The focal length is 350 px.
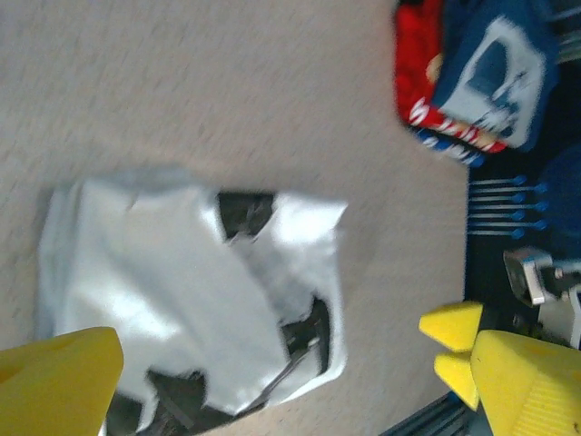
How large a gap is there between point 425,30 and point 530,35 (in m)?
0.149

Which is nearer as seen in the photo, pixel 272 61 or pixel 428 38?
pixel 272 61

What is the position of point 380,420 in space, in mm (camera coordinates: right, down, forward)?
(130, 291, 504)

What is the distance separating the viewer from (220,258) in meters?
0.287

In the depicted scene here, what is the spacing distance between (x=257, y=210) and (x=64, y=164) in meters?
0.143

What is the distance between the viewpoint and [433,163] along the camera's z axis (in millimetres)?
633

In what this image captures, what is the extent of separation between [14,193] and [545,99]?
70.9cm

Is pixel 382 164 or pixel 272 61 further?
pixel 382 164

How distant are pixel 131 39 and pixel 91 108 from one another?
0.064 m

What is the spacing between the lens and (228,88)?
32.3cm

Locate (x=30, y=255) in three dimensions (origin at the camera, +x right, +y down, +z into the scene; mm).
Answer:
(-162, 24, 218)

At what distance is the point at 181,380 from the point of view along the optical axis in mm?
241

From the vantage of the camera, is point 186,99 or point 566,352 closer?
point 566,352

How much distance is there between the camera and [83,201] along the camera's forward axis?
0.196m

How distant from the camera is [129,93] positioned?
0.261 meters

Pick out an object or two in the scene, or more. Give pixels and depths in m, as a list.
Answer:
- navy shirt [495,68]: 0.487 m
- white shirt [195,291]: 0.267 m

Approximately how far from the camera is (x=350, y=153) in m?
0.456

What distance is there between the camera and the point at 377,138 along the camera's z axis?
50.1 centimetres
